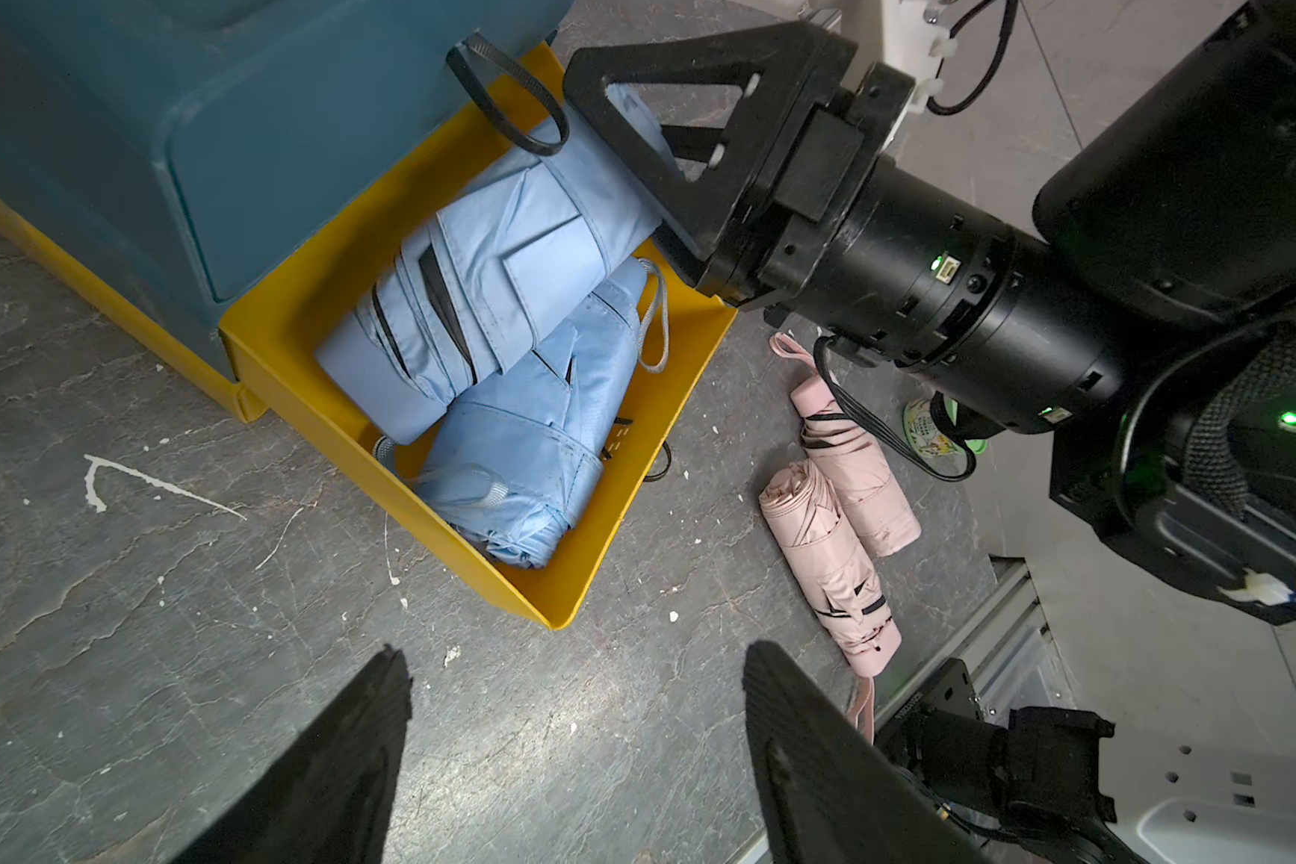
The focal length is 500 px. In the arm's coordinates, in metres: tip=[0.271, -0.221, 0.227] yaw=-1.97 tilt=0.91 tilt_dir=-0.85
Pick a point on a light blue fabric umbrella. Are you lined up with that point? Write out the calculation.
Light blue fabric umbrella: at (516, 249)
Spot straight below the gripper: (386, 614)
Error right in the image ≈ 0.003 m
Error up in the image ≈ 0.119 m
Image right, in the arm's axes = (cos(yaw), sin(yaw)) = (cos(-1.97), sin(-1.97)) = (-0.389, -0.921)
Image up, in the arm's axes = (-sin(yaw), cos(yaw)) = (0.921, -0.389)
Move = error right × image right + error up × image up = 0.003 × (-0.389, -0.921) + 0.119 × (0.921, -0.389) = (0.108, -0.049) m
New position = tip + move = (0.271, -0.221) + (0.108, -0.049) = (0.379, -0.270) m
Length of the move = √(0.108² + (-0.049)²) = 0.119 m
Lined up (within 0.02 m)? 0.119 ≥ 0.02, so no
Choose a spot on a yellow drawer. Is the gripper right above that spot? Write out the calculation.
Yellow drawer: at (282, 386)
Spot straight below the gripper: (386, 614)
Error right in the image ≈ -0.059 m
Error up in the image ≈ 0.072 m
Image right, in the arm's axes = (cos(yaw), sin(yaw)) = (cos(-1.97), sin(-1.97)) = (-0.389, -0.921)
Image up, in the arm's axes = (-sin(yaw), cos(yaw)) = (0.921, -0.389)
Move = error right × image right + error up × image up = -0.059 × (-0.389, -0.921) + 0.072 × (0.921, -0.389) = (0.089, 0.026) m
New position = tip + move = (0.271, -0.221) + (0.089, 0.026) = (0.360, -0.195) m
Length of the move = √(0.089² + 0.026²) = 0.093 m
Lined up (within 0.02 m)? 0.093 ≥ 0.02, so no
